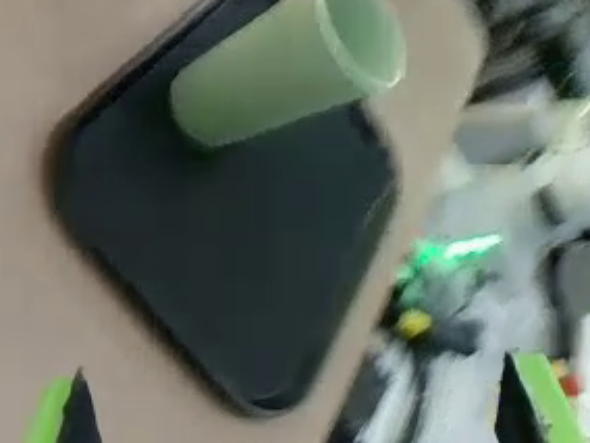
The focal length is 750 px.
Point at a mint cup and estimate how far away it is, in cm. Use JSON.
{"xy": [327, 50], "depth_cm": 45.3}
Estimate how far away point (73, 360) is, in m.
0.417
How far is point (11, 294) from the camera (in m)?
0.402
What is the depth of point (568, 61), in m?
2.525
